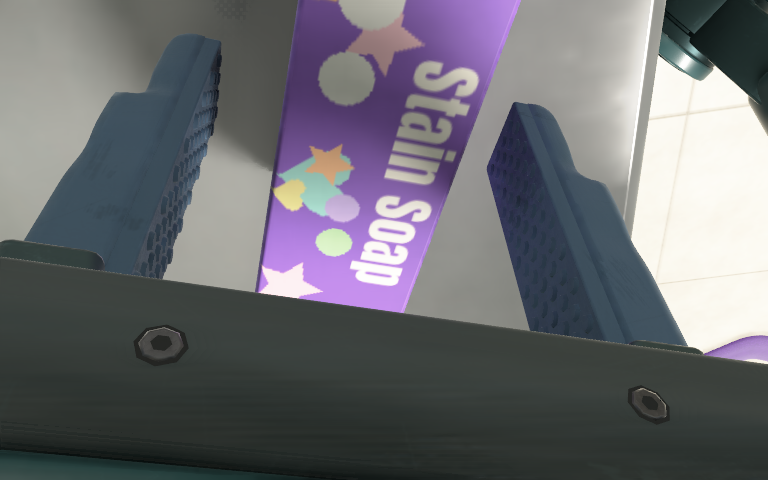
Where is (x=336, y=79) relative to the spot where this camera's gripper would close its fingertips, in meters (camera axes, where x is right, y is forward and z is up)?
(-0.004, -0.040, -0.003)

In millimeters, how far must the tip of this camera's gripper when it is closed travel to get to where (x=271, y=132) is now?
45

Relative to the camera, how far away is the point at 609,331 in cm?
9.5

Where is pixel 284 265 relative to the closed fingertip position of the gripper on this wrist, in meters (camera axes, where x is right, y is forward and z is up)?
(-0.017, -0.012, -0.036)

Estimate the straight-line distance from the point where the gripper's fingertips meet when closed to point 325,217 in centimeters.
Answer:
3.4

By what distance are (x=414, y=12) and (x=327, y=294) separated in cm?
6.7

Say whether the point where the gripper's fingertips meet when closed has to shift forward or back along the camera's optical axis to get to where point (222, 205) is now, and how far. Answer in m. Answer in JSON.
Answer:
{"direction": "forward", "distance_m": 0.052}

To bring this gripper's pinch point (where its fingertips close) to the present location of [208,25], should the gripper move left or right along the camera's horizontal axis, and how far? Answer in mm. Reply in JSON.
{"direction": "left", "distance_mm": 41}

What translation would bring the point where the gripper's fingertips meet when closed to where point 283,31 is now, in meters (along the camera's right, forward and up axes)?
(-0.022, 0.015, 0.023)

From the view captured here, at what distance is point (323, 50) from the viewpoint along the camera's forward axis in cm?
10.6

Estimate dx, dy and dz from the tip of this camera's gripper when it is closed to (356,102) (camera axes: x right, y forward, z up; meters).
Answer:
(0.000, -0.037, -0.007)

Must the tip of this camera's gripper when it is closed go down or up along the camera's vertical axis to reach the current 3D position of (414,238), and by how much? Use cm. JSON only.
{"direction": "down", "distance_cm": 3.1}

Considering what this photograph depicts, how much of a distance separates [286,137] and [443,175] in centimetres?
3.1

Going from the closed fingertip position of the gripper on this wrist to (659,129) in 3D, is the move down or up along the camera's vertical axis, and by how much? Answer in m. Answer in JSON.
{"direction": "up", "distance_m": 0.175}

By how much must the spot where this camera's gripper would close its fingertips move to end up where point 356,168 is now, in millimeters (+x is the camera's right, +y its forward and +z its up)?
(-1, -28, -17)

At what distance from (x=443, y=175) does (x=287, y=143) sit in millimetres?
30

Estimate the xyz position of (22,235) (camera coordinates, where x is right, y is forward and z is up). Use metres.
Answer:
(-0.118, 0.207, 0.001)

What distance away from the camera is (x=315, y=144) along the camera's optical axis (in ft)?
0.39

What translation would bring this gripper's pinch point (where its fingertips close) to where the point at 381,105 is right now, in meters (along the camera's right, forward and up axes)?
(0.004, -0.037, -0.007)

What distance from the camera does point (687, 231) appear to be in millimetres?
1352
